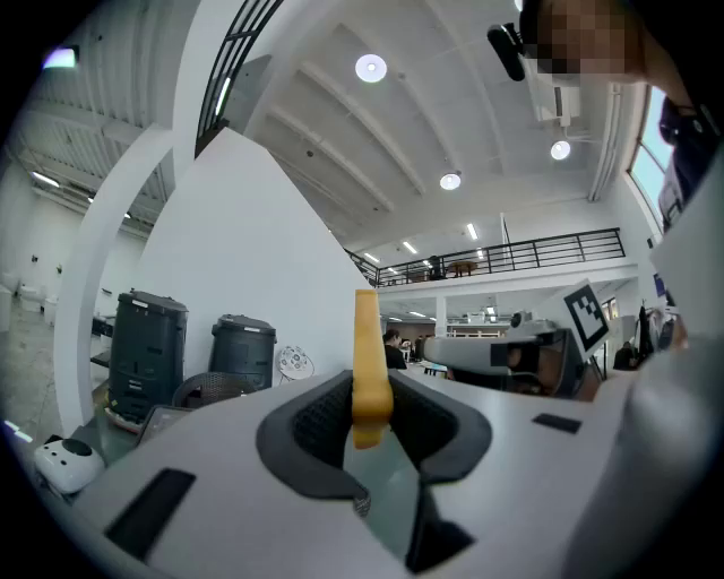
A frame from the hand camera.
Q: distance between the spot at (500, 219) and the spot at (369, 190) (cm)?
About 509.6 cm

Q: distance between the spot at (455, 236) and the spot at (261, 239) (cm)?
About 730.2 cm

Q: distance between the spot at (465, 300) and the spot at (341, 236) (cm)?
About 635.1 cm

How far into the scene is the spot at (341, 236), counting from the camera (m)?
About 8.406 m

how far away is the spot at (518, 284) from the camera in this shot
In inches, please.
About 127.0 in

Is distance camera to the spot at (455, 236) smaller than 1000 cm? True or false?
True

